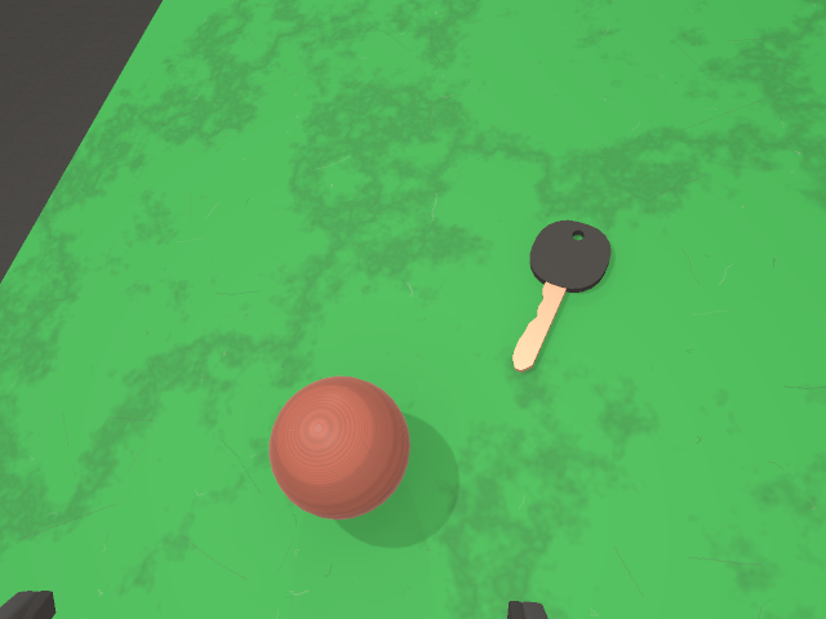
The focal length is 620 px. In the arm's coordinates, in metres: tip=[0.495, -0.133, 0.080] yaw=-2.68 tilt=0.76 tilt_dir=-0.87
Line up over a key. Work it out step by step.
Key: at (560, 276)
Where the gripper would land if it went straight down: (382, 605)
Error right in the picture ≈ 0.057 m
Error up in the picture ≈ 0.100 m
Picture right, in the arm's axes = (cos(yaw), sin(yaw)) = (cos(-2.68), sin(-2.68)) = (-0.895, -0.445)
Picture up, in the arm's axes = (-sin(yaw), cos(yaw)) = (0.445, -0.895)
Move = error right · picture right + error up · picture up = 0.057 · (-0.895, -0.445) + 0.100 · (0.445, -0.895) = (-0.007, -0.115) m
Target = tip + move = (0.495, -0.133) + (-0.007, -0.115) = (0.488, -0.248) m
Distance to move = √((-0.007)² + (-0.115)²) = 0.115 m
Lined up before moving (within 0.02 m)? 0.115 ≥ 0.02, so no
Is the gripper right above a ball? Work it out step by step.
Ball: at (340, 448)
Where the gripper would land if it went straight down: (382, 605)
Error right in the picture ≈ -0.003 m
Error up in the picture ≈ 0.036 m
Picture right, in the arm's axes = (cos(yaw), sin(yaw)) = (cos(-2.68), sin(-2.68)) = (-0.895, -0.445)
Picture up, in the arm's axes = (-sin(yaw), cos(yaw)) = (0.445, -0.895)
Move = error right · picture right + error up · picture up = -0.003 · (-0.895, -0.445) + 0.036 · (0.445, -0.895) = (0.019, -0.031) m
Target = tip + move = (0.495, -0.133) + (0.019, -0.031) = (0.514, -0.164) m
Distance to move = √(0.019² + (-0.031)²) = 0.036 m
Lined up (within 0.02 m)? 0.036 ≥ 0.02, so no
